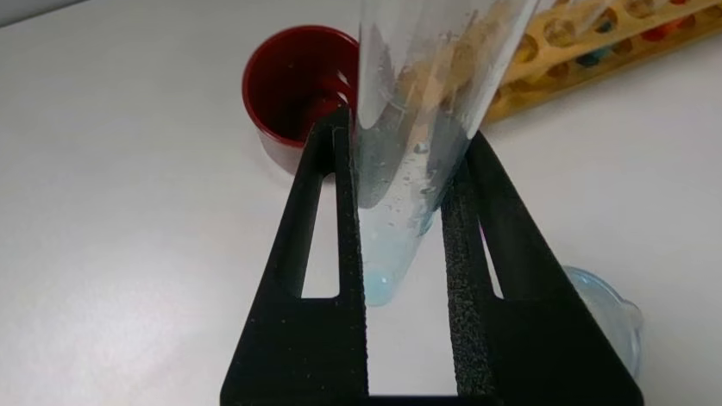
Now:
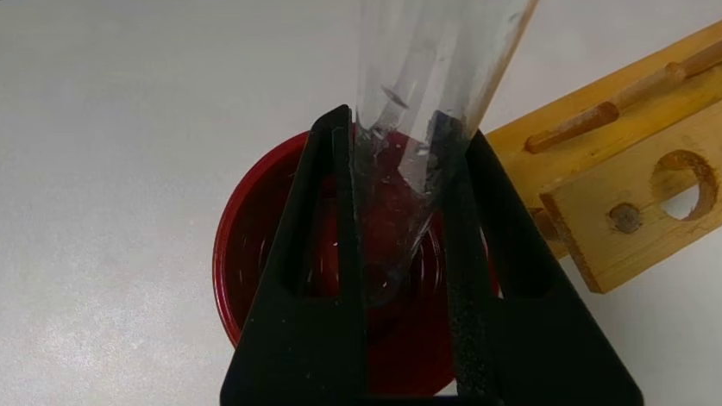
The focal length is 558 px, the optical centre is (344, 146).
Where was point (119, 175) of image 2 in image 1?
[195, 80]
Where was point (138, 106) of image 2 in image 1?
[209, 44]
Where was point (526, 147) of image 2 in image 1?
hidden
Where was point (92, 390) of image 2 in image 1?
[170, 192]
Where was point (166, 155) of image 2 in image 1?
[222, 71]
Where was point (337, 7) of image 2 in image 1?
out of view
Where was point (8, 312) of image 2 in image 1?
[128, 147]
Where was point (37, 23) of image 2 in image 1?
out of view
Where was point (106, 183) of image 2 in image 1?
[187, 84]
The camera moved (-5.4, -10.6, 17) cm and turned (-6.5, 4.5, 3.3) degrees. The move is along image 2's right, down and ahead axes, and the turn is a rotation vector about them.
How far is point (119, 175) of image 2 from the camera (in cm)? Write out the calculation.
Match in image 1: (195, 80)
Lens distortion: small
Without the rotation = (195, 80) rotated by (6.5, -4.5, -3.3) degrees = (138, 23)
Disparity in y = 23 - 175 = -152 px
Pixels from centre = 23 - 146 = -123 px
Depth = (focal length * move down - pixels from centre * move ahead) / disparity = (558 * (-10.6) - (-123) * 17) / (-152) = (-5914.8 - (-2091)) / (-152) = -3823.8 / (-152) = 25.2 cm
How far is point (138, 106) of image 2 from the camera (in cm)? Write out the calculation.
Match in image 1: (209, 44)
Lens distortion: small
Without the rotation = (209, 44) rotated by (6.5, -4.5, -3.3) degrees = (149, -17)
Disparity in y = -17 - 106 = -123 px
Pixels from centre = -17 - 146 = -163 px
Depth = (focal length * move down - pixels from centre * move ahead) / disparity = (558 * (-10.6) - (-163) * 17) / (-123) = (-5914.8 - (-2771)) / (-123) = -3143.8 / (-123) = 25.6 cm
